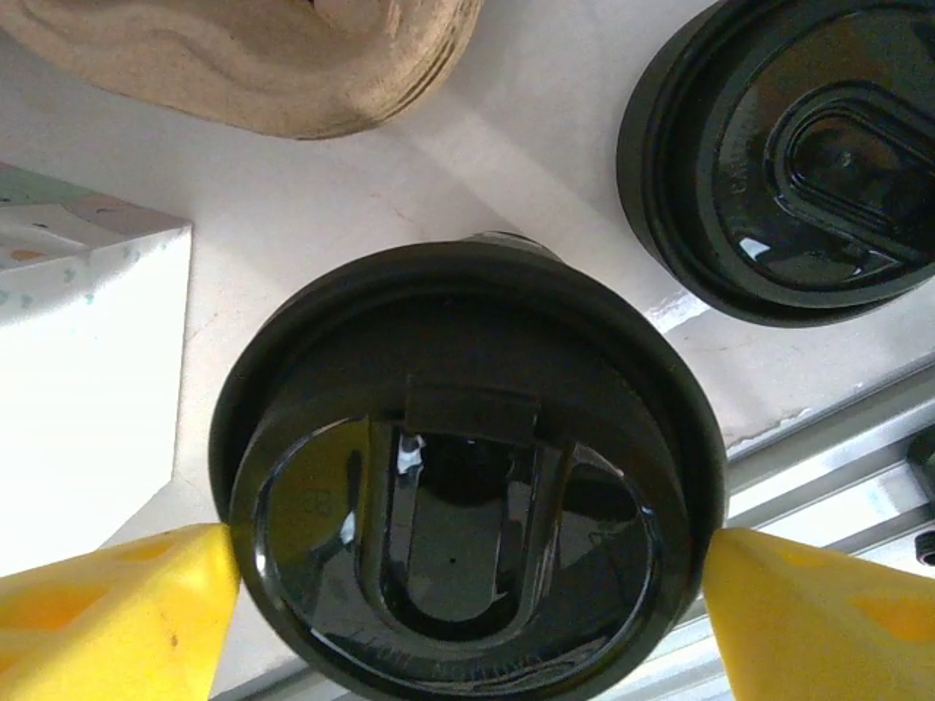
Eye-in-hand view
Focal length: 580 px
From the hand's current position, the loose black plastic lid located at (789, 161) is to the right.
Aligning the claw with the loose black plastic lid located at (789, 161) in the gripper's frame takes 7.4 cm right and 5.2 cm up.
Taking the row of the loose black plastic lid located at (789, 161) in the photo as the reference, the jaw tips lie below it.
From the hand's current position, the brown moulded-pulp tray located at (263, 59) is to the left.
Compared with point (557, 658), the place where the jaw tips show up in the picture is higher.
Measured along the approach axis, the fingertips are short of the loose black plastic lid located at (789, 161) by 7.1 cm.
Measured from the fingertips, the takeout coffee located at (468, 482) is 2.2 cm away.
